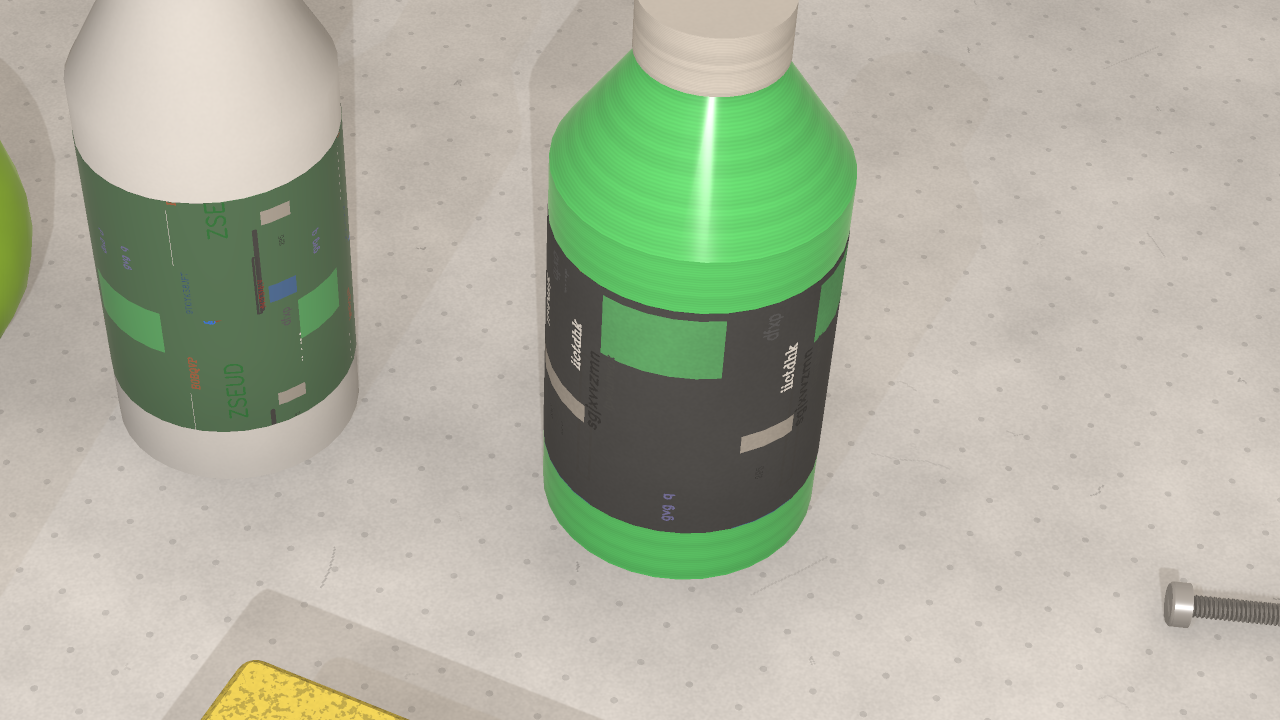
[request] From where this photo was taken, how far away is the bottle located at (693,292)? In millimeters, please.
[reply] The bottle located at (693,292) sits about 415 millimetres away.
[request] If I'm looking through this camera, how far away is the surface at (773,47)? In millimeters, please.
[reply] Looks like 399 millimetres.
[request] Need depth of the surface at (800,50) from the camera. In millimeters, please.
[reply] About 611 millimetres from the camera.
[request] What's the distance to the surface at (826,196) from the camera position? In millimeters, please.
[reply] Estimated at 419 millimetres.
